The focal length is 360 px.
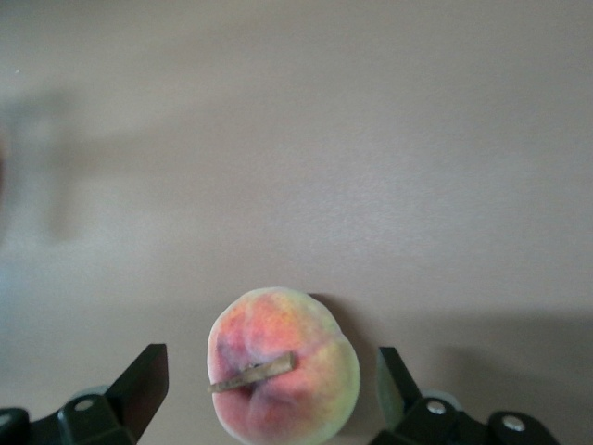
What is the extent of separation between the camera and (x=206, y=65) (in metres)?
0.28

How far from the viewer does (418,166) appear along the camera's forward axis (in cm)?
21.3

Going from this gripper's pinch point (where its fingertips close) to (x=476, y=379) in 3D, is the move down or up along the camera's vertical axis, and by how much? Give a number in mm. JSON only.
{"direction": "down", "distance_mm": 23}

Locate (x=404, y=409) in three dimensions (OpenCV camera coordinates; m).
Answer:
(0.033, 0.058, 0.112)

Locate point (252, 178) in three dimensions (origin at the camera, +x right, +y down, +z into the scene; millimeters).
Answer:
(-33, -32, 256)

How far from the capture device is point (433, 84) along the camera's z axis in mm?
214

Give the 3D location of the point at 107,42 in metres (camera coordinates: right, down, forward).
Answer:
(-0.182, -0.172, 0.336)

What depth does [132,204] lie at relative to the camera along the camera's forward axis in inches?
11.87

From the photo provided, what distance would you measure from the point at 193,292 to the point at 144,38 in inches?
9.07

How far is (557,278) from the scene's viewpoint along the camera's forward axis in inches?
7.11

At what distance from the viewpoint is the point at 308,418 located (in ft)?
0.55

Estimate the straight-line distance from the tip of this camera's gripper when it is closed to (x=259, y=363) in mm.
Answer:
14

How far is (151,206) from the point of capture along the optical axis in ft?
0.96

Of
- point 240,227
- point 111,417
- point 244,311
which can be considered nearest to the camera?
point 111,417

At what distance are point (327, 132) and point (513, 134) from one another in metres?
0.11

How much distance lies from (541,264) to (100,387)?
32.5 centimetres

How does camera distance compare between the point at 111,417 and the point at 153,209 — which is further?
the point at 153,209

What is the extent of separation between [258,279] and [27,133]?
31.4cm

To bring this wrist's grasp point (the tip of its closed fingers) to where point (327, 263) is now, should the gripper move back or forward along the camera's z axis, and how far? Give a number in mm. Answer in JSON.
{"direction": "forward", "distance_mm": 64}

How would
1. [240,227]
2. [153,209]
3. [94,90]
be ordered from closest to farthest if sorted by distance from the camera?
[240,227], [153,209], [94,90]

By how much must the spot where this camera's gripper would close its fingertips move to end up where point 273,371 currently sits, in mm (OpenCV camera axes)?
(-1, 9, 4)

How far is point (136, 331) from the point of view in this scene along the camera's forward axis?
28.6 cm

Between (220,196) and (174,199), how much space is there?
0.04 meters

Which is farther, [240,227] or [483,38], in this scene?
[240,227]

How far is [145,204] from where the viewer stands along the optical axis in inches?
11.64

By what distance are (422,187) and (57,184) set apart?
0.33 m

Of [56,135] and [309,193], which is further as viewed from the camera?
[56,135]
